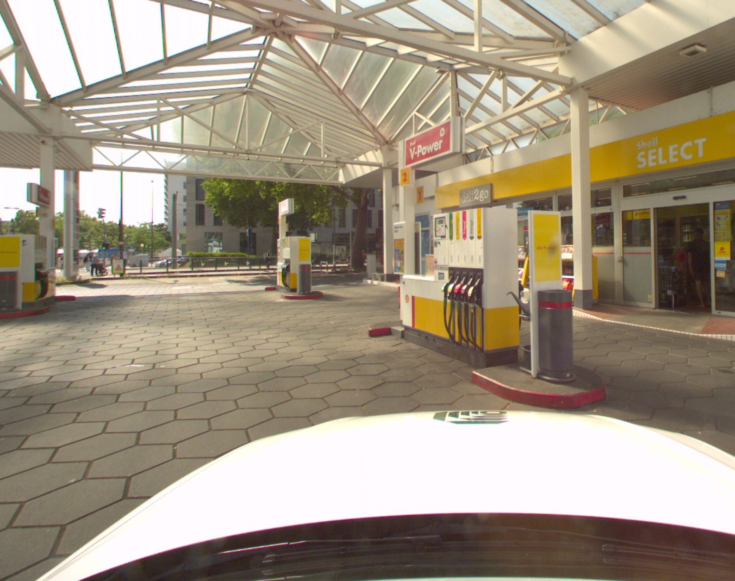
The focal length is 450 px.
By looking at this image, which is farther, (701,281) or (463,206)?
(463,206)

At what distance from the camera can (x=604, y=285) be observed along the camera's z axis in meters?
9.73

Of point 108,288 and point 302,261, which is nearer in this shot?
point 302,261

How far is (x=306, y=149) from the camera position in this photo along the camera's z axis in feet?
72.1

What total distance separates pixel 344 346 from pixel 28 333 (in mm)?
6547

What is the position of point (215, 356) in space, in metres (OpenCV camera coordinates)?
(-2.05, 0.89, 7.22)

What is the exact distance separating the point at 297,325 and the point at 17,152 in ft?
45.7

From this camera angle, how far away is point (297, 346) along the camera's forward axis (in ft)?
24.7

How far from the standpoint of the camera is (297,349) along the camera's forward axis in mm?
7381

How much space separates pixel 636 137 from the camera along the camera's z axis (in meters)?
8.19

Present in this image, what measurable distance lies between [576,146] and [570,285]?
3.13 meters

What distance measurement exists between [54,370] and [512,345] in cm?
593

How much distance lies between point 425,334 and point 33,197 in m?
12.5

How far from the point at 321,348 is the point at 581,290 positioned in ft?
18.6

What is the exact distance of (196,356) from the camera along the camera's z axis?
726 cm

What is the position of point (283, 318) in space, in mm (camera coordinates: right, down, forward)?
(-1693, 560, 10488)

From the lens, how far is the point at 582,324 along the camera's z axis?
8175 mm

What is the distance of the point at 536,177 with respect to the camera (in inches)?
438

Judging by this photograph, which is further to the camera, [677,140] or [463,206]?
[463,206]

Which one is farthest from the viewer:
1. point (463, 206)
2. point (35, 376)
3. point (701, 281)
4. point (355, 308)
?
point (463, 206)

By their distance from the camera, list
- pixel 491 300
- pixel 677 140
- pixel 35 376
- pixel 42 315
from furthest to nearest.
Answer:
pixel 42 315 → pixel 677 140 → pixel 35 376 → pixel 491 300

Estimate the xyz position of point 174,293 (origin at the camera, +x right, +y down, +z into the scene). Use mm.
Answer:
(-6879, 2, 18807)

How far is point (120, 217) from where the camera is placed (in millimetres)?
31186
